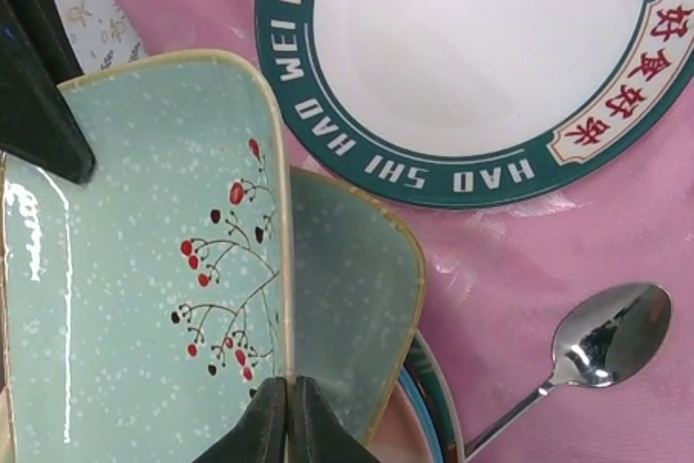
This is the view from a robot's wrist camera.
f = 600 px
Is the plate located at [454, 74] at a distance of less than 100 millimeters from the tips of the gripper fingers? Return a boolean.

false

